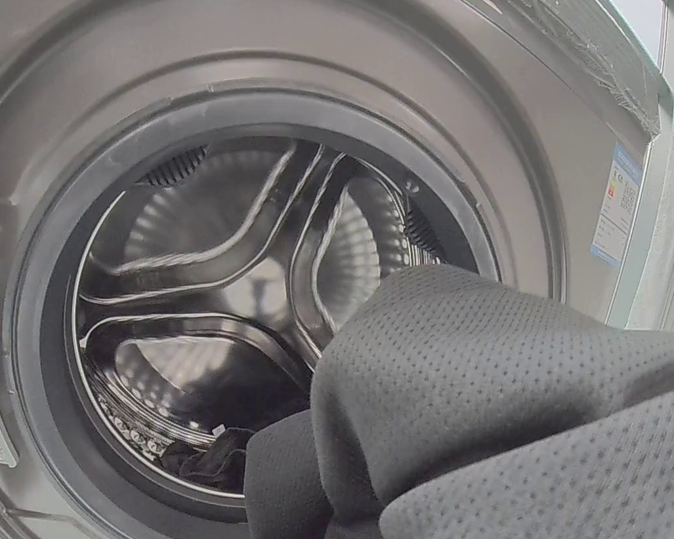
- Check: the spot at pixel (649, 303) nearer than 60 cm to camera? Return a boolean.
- false
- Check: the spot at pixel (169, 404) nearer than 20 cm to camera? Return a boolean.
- false
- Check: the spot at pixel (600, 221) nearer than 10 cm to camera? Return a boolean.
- false
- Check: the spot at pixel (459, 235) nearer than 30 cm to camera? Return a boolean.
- true
